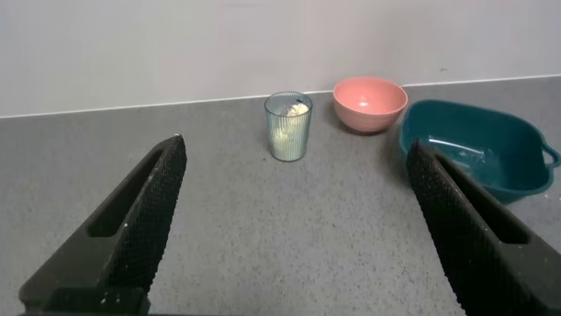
Prompt: If you measured straight from the point at (547, 215) to the point at (196, 173) with a ruler, what would you get? Use millimetres. Digits only.
Response: 577

Prompt: If you measured straight from the point at (134, 23) to the point at (506, 84) with a ruler, what would you get? Use millimetres. Digits only.
Response: 898

Prompt: If you measured straight from the point at (376, 75) to the point at (150, 101) with a ruler, what would you get? Use millimetres. Digits only.
Response: 569

Prompt: How much distance separates the camera from the point at (481, 267)? Use millimetres. Digits only.
Response: 80

Prompt: camera to the point at (196, 173) distance pls
Use millimetres. Digits only.
Response: 547

Prompt: Which of the two, the point at (150, 101) or the point at (547, 215), is further from the camera?
Response: point at (150, 101)

